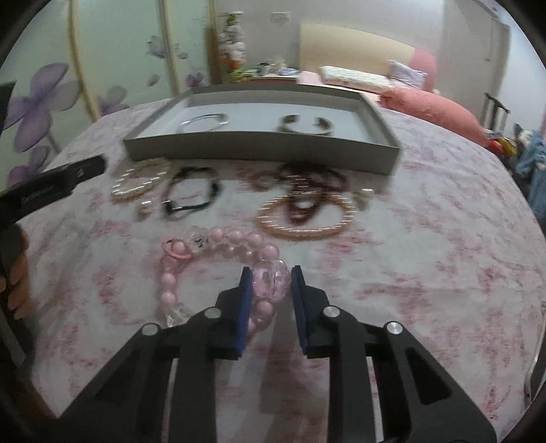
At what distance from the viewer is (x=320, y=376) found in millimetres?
90

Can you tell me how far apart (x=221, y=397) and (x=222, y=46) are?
232.8 cm

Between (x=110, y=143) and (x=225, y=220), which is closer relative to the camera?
(x=225, y=220)

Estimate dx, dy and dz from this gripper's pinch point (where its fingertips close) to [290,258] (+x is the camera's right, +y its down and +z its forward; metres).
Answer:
(0.012, -0.012, 0.010)

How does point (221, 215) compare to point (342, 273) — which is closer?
point (342, 273)

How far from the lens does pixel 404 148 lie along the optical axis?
23.8 centimetres

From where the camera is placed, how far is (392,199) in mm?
174

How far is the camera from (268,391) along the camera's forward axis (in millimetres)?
86

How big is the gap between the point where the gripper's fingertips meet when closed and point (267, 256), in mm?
17

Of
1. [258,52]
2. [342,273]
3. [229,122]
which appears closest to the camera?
[342,273]

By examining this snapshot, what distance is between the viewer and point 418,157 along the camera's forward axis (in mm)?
226

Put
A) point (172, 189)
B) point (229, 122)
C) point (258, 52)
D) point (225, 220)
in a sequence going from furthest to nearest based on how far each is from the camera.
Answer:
point (258, 52)
point (229, 122)
point (172, 189)
point (225, 220)

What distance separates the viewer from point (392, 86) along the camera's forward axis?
1.32 metres

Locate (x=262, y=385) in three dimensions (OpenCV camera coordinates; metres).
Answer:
(-0.005, 0.088, 0.088)

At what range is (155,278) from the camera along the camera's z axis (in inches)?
5.05

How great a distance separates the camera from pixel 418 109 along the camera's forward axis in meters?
0.80

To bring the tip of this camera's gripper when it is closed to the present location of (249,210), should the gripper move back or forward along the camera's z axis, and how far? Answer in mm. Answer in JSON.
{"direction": "forward", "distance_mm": 38}

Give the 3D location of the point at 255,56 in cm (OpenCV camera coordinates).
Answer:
(-17.6, -172.7, 167.1)

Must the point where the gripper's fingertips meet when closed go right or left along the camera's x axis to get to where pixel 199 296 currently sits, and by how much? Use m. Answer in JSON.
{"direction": "left", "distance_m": 0.047}

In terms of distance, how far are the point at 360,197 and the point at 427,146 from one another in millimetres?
214

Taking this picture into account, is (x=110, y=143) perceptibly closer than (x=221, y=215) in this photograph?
No

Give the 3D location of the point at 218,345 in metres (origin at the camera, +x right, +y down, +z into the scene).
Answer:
(-0.019, 0.043, 0.063)

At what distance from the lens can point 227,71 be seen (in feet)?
5.65

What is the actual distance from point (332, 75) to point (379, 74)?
0.64m

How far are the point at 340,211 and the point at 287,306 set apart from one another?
3.54 inches

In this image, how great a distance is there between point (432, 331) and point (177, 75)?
183.2 centimetres

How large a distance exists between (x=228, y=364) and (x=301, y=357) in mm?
41
